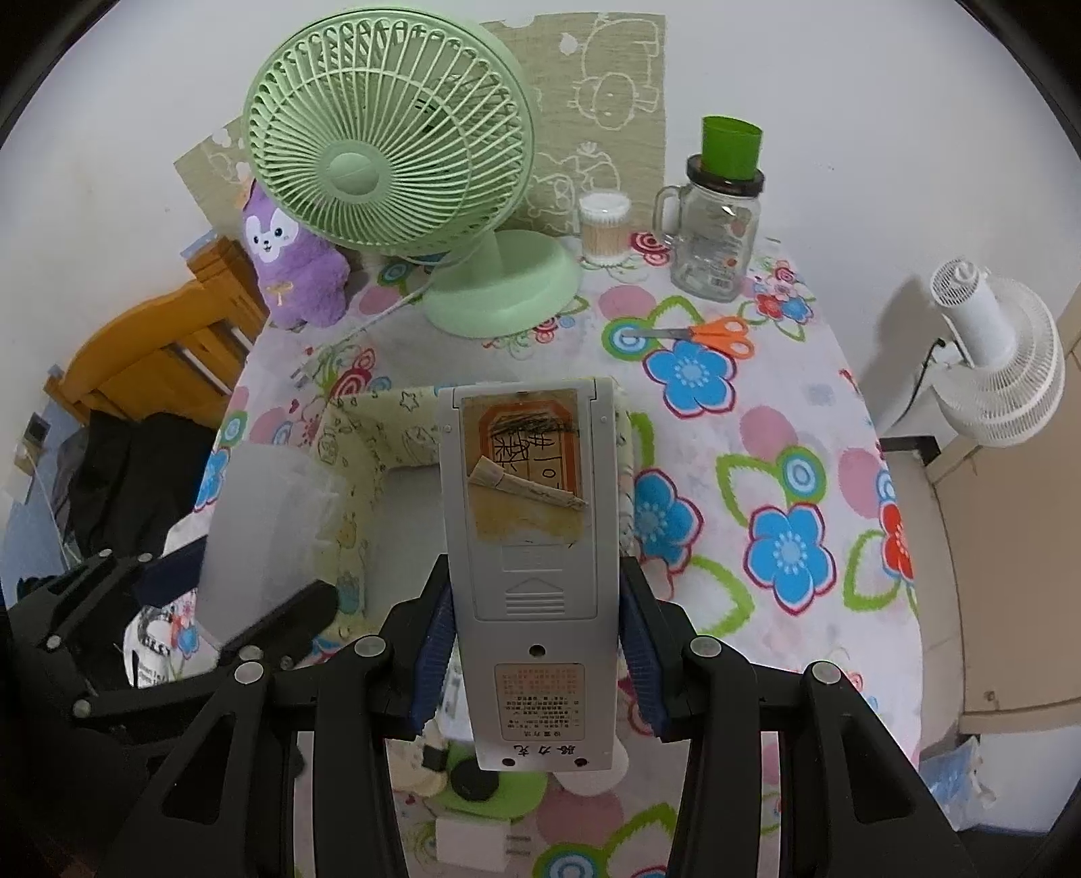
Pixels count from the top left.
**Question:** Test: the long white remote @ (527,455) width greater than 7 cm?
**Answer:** no

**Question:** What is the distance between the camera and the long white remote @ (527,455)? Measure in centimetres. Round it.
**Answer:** around 10 cm

